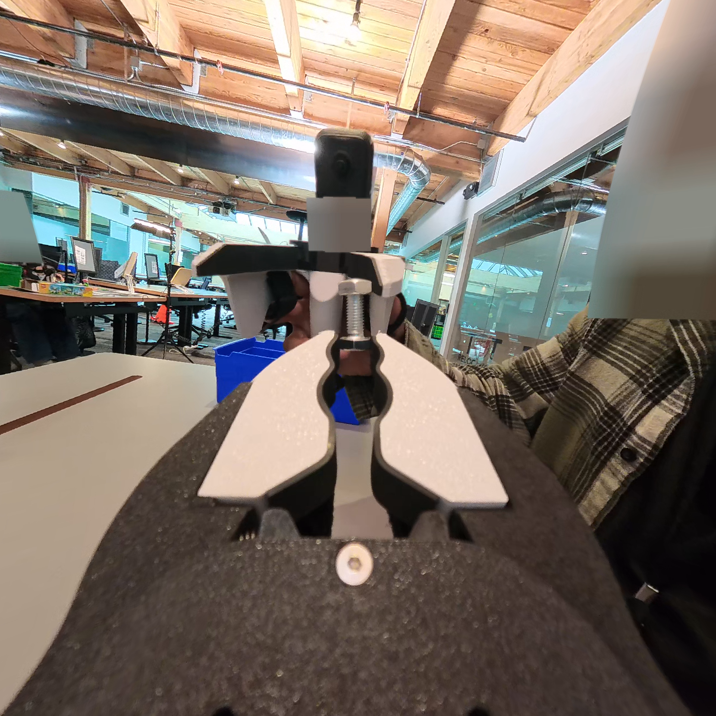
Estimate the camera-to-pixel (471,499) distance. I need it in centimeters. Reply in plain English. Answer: 6 centimeters, roughly.
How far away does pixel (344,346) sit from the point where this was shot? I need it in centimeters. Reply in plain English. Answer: About 13 centimeters.
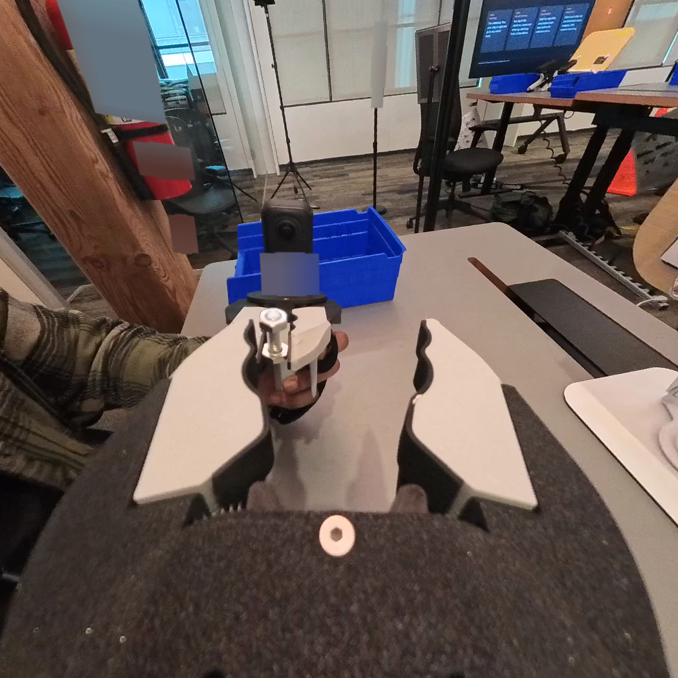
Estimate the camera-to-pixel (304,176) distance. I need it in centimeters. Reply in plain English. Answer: 413 centimeters, roughly.
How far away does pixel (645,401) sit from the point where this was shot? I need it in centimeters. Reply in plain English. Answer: About 34 centimeters.
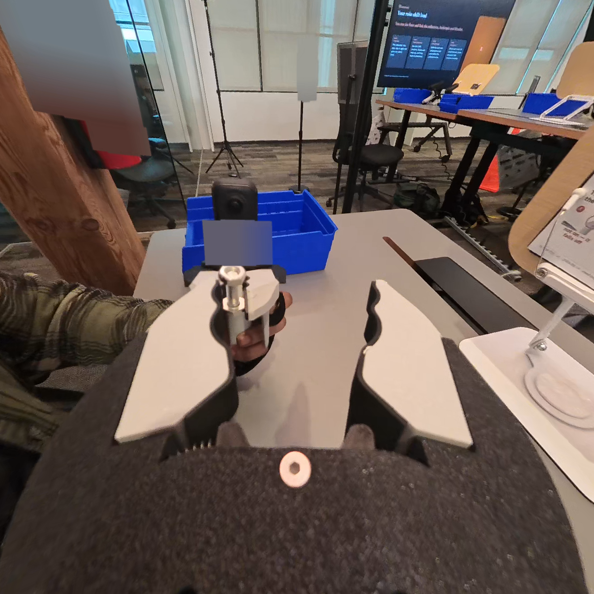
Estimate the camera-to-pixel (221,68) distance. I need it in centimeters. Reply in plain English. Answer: 383 centimeters, roughly.
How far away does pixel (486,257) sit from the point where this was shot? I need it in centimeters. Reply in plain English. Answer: About 200 centimeters.
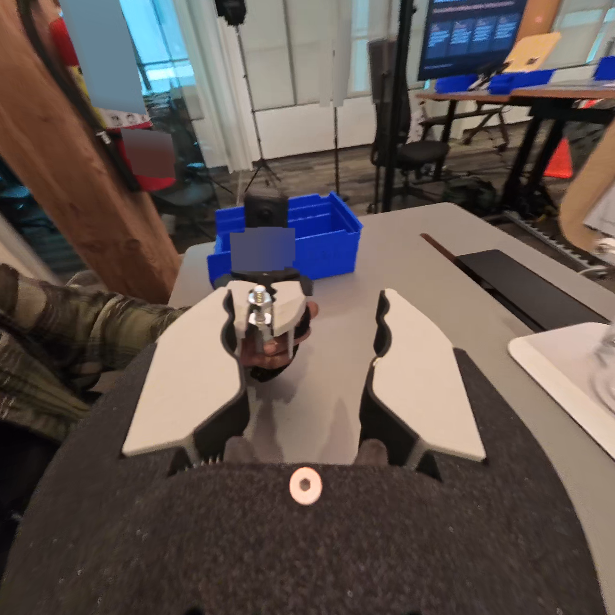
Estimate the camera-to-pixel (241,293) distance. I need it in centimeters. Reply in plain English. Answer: 21 centimeters, roughly.
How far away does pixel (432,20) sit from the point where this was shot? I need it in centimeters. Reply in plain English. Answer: About 291 centimeters.
